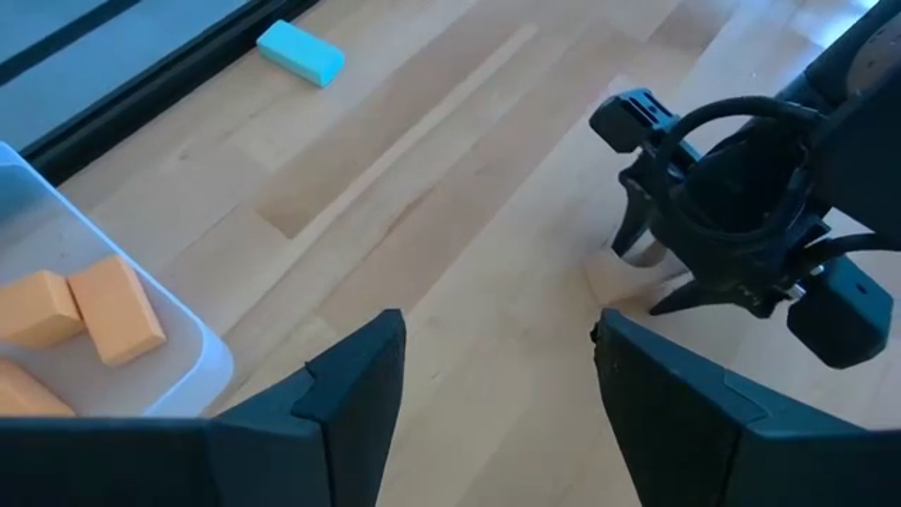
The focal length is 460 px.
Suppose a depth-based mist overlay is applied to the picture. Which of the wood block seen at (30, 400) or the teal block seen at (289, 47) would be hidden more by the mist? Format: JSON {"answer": "the teal block"}
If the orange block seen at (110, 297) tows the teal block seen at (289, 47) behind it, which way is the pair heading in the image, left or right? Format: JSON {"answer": "left"}
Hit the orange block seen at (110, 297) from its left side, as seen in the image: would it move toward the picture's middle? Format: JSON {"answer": "yes"}
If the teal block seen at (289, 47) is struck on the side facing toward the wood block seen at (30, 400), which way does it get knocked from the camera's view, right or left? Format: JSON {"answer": "right"}
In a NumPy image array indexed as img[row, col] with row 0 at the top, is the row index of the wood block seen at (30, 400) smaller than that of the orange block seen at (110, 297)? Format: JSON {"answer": "no"}
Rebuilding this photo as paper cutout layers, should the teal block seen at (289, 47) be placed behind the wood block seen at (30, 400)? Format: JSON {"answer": "yes"}
